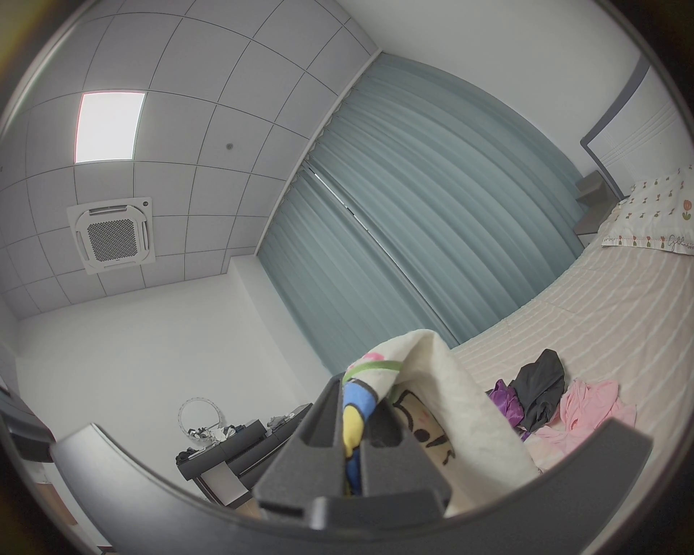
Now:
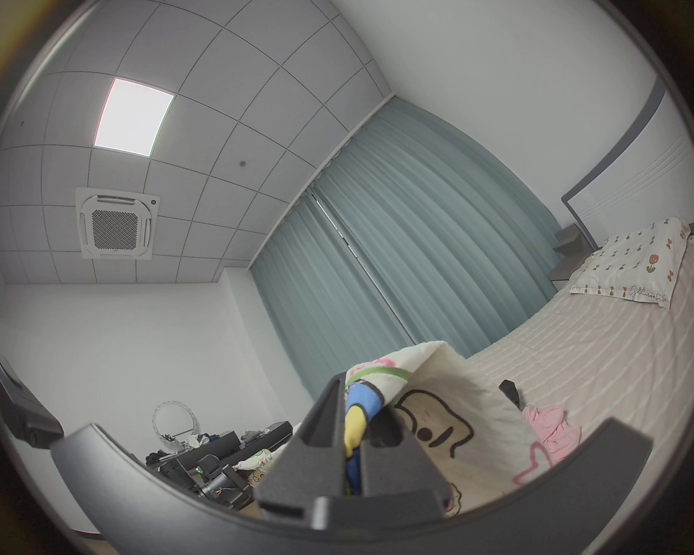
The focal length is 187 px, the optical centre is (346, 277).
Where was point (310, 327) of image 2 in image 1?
[324, 306]
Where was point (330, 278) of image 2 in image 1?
[338, 252]
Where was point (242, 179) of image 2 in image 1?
[232, 162]
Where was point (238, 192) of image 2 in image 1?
[231, 177]
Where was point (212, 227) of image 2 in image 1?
[211, 218]
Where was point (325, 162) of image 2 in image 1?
[317, 131]
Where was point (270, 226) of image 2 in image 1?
[270, 208]
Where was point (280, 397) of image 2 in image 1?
[302, 381]
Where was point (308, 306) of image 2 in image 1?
[320, 285]
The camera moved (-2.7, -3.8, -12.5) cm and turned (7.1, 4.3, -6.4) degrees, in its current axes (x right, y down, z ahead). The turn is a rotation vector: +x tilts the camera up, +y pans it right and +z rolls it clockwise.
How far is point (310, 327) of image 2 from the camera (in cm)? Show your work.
Same point in image 1: (324, 306)
Lens distortion: small
With the camera's turn undone = (324, 306) rotated by (-7.1, -4.3, 6.4) degrees = (304, 327)
Shift in x = 304 - 310 = -6 px, too small to triangulate
Depth by eye ≈ 227.6 cm
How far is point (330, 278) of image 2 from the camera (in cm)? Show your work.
Same point in image 1: (338, 252)
Lens distortion: small
With the camera's turn undone = (338, 252) rotated by (-7.1, -4.3, 6.4) degrees = (326, 274)
Shift in x = 326 - 330 = -4 px, too small to triangulate
Depth by eye ≈ 209.9 cm
